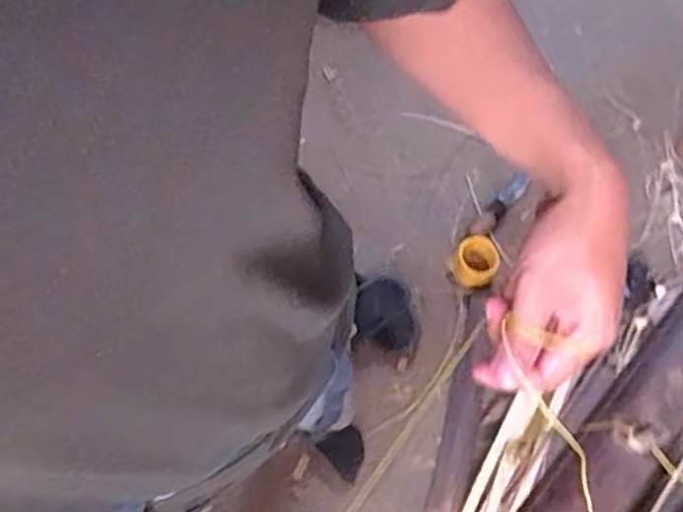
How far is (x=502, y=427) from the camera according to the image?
4.640ft

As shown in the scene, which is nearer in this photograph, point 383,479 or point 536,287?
point 536,287

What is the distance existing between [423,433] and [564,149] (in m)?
1.134

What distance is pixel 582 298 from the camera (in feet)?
1.292

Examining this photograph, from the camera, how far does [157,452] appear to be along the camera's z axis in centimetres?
38.5

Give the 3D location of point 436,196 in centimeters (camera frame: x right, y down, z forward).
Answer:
(23.2, -14.6, 168.1)

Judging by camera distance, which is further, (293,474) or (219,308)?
(293,474)

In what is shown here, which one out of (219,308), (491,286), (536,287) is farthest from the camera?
(491,286)

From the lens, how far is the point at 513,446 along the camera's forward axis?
138.3 centimetres

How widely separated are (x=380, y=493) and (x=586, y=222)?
1144 mm

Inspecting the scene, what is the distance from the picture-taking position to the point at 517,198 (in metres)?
1.703

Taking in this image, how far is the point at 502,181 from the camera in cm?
169.8

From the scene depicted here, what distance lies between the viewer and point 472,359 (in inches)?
59.66

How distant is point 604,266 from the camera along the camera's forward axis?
1.274ft

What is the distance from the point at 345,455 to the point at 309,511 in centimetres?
13.4

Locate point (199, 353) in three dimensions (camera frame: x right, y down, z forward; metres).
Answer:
(-0.071, 0.049, 0.343)

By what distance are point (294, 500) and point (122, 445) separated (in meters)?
1.165

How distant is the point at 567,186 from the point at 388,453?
1.129 meters

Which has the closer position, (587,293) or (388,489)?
(587,293)

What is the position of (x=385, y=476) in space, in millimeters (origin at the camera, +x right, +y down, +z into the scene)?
(92, 456, 1422)

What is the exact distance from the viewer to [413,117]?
1733 millimetres

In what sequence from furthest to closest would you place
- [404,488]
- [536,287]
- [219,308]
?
[404,488]
[536,287]
[219,308]

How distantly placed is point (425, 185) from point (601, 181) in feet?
4.267
